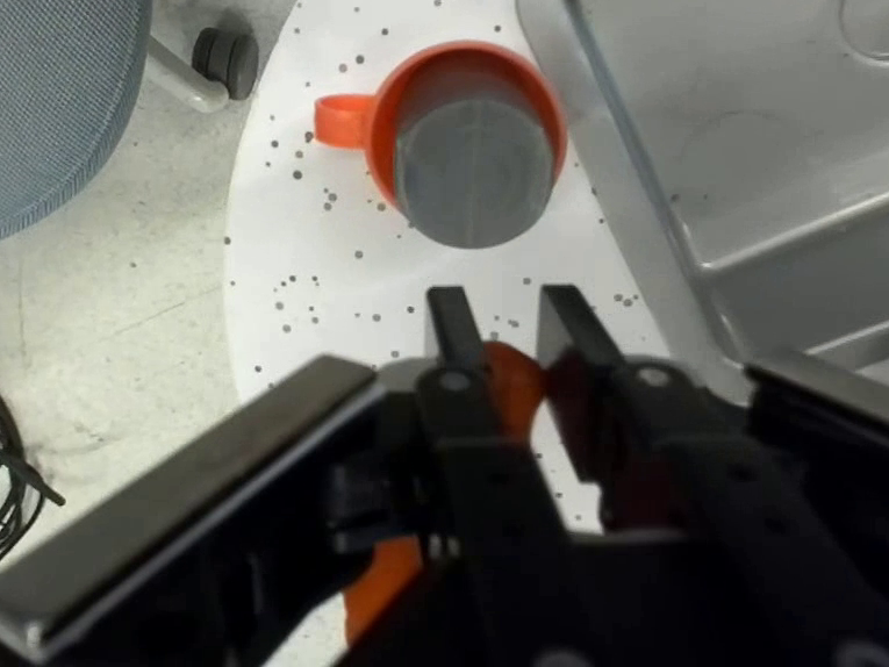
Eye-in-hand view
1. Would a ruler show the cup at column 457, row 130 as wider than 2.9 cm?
Yes
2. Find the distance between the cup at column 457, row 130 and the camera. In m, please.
0.216 m
